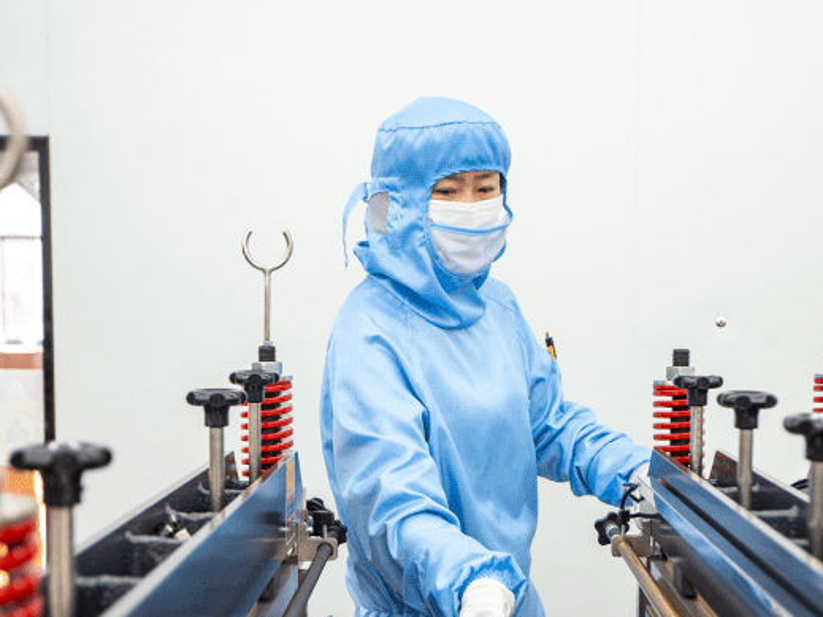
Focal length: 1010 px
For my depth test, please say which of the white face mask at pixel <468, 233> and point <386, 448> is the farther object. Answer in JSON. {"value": "white face mask at pixel <468, 233>"}
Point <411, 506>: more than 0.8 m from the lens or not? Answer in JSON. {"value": true}
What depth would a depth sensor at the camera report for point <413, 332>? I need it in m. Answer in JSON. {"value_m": 1.61}
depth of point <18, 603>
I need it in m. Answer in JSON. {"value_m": 0.63}
